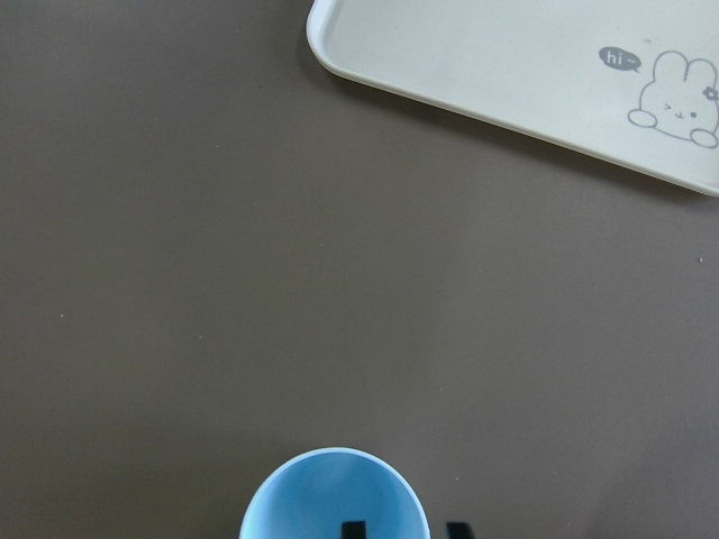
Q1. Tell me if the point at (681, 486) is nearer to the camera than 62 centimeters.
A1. Yes.

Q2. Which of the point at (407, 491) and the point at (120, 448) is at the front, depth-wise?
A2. point at (407, 491)

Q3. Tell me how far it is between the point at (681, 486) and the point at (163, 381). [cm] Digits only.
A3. 30.1

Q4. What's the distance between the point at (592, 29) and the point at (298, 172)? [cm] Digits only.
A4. 22.4

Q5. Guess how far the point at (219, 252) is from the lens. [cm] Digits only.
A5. 31.8

